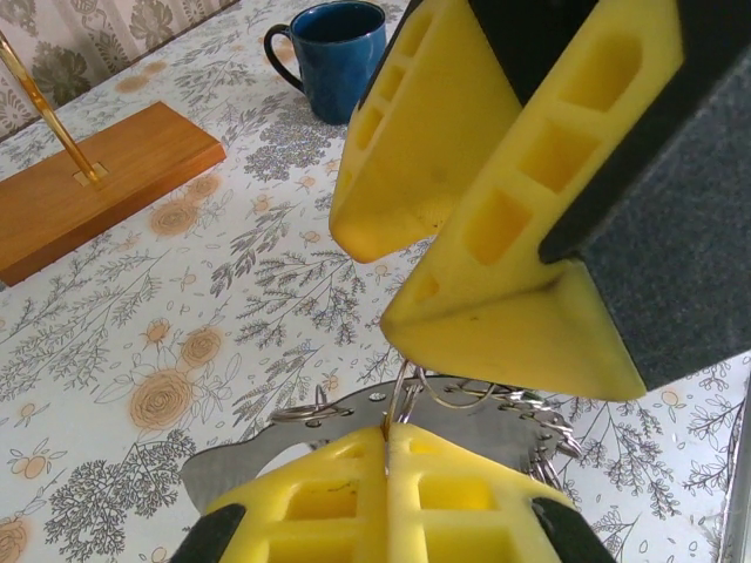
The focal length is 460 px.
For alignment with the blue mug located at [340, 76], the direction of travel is left.
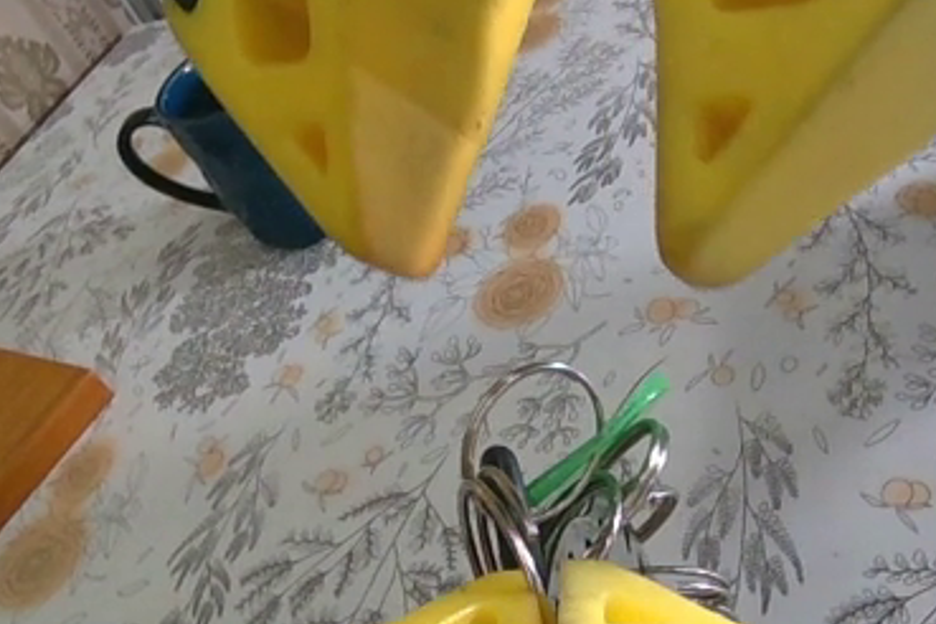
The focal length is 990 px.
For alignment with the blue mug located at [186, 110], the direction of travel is left.
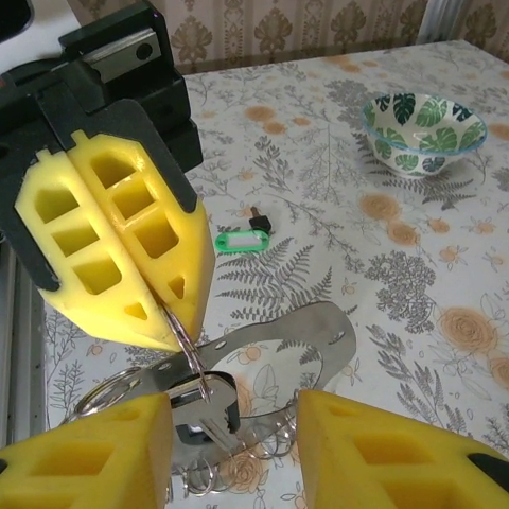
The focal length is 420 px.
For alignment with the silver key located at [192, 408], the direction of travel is left.
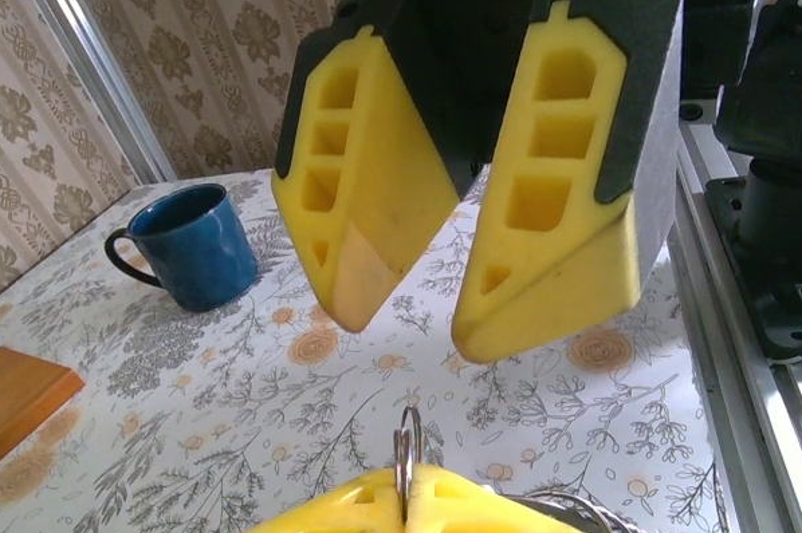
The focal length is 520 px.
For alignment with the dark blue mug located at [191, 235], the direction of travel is left.
